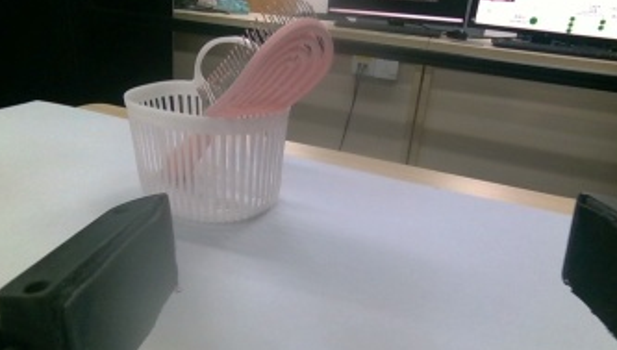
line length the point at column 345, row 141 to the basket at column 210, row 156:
1.35 m.
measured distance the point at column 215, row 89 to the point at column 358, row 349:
0.20 m.
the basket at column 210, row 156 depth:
0.31 m.
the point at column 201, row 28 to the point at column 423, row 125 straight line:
0.84 m.
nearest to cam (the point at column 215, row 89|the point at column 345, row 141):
The point at column 215, row 89.
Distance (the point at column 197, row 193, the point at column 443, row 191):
0.25 m.
